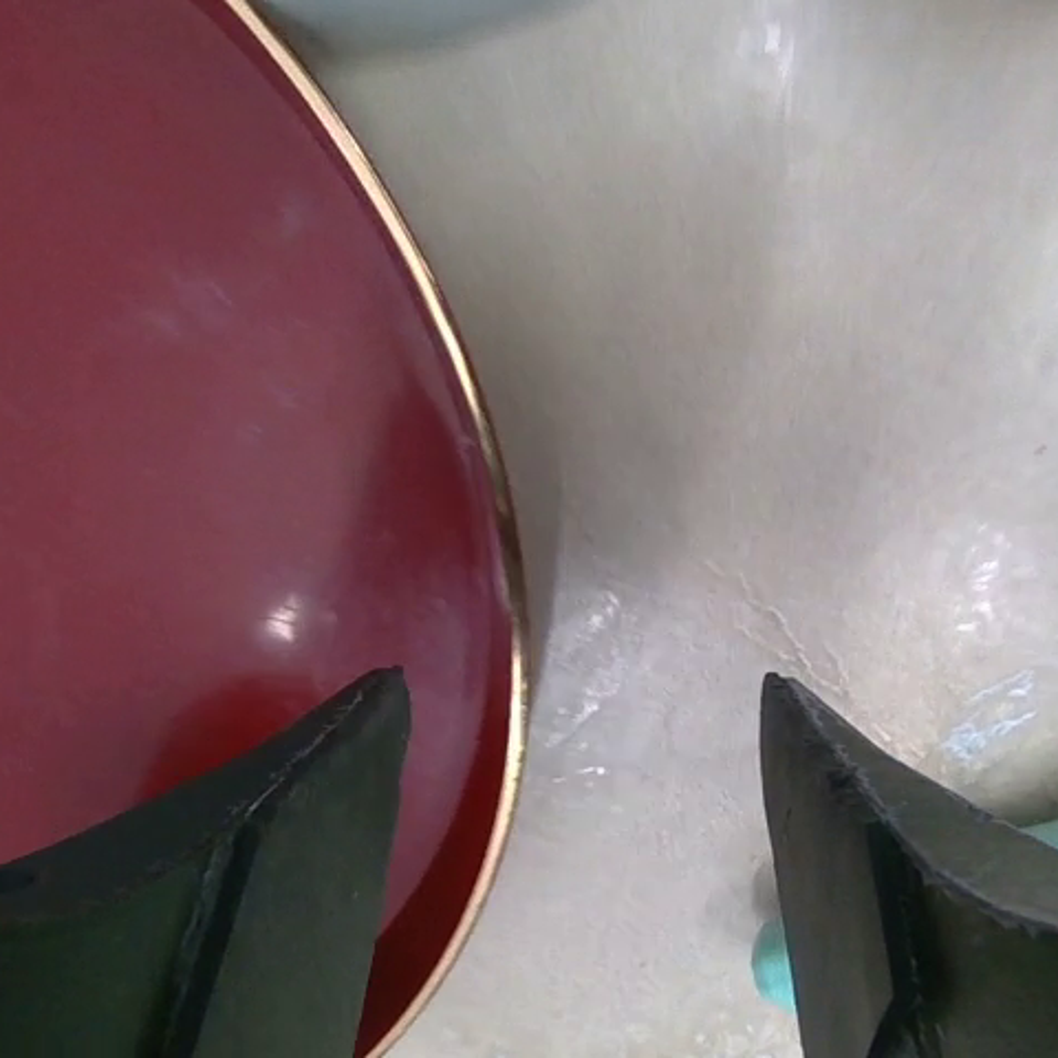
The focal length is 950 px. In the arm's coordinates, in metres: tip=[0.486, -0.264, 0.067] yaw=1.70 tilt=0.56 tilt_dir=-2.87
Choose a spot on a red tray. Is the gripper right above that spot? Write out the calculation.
Red tray: pixel (95, 497)
Going straight down, the gripper lands at: (610, 601)
Gap right in the picture ~ -0.098 m
Gap up in the picture ~ 0.021 m
Picture right, in the arm's axes = (cos(yaw), sin(yaw)) = (cos(1.70), sin(1.70)) = (-0.129, 0.992)
Picture up, in the arm's axes = (-sin(yaw), cos(yaw)) = (-0.992, -0.129)
Move = gap right * picture right + gap up * picture up = -0.098 * (-0.129, 0.992) + 0.021 * (-0.992, -0.129) = (-0.008, -0.100) m
New position = tip + move = (0.486, -0.264) + (-0.008, -0.100) = (0.478, -0.364) m
Length of the move = sqrt((-0.008)**2 + (-0.100)**2) = 0.100 m
Lined up (within 0.02 m)? 0.100 >= 0.02, so no
